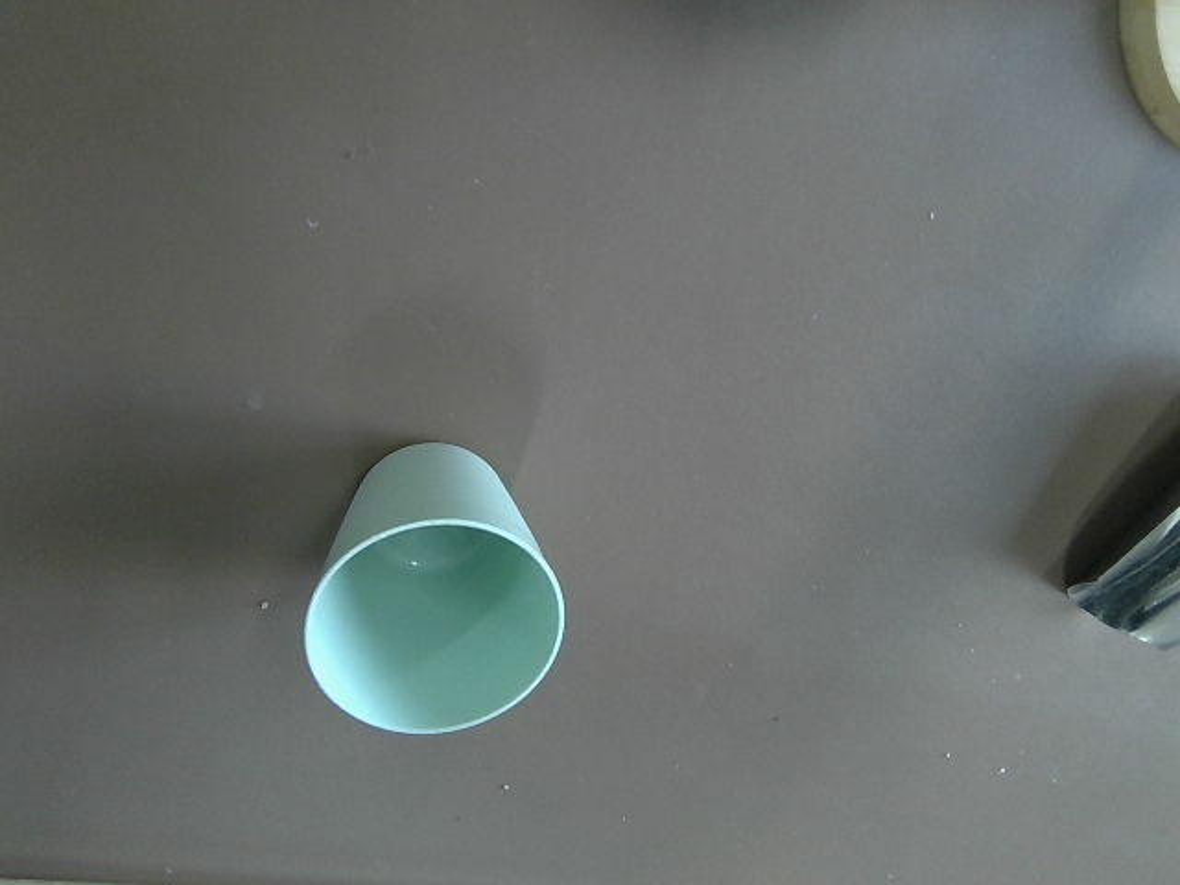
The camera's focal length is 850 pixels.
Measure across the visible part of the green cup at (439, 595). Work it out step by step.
Real size ≈ 7.5 cm
Edges: (330, 551), (559, 644)
Apparent size = √((559 − 330)² + (644 − 551)²) = 247 px
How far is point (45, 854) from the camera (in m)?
0.36
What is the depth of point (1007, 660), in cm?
42.2
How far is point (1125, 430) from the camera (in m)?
0.38
